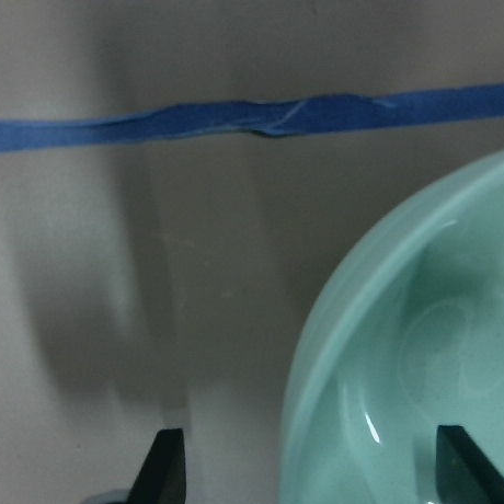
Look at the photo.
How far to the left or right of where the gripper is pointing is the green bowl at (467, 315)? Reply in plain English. Close to 0.051 meters right.
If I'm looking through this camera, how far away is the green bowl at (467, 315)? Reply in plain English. 0.163 meters or so.
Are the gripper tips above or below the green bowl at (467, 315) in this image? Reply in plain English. The gripper tips appear below the green bowl at (467, 315) in the image.
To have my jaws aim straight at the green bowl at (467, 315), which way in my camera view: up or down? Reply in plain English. Should be up.
